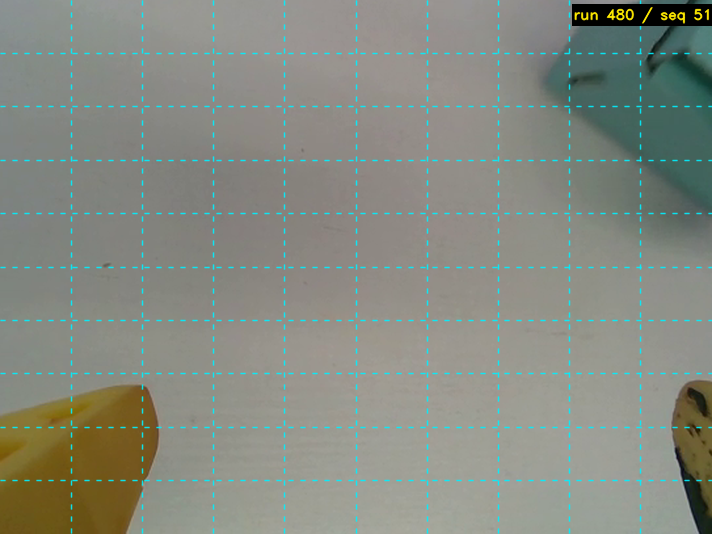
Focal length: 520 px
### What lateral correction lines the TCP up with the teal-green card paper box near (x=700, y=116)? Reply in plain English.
Estimate: 12.5 cm to the right.

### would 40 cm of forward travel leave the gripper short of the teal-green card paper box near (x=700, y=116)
nope

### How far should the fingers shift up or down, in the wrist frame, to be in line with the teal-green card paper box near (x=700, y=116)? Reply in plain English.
Move 1.4 cm up.

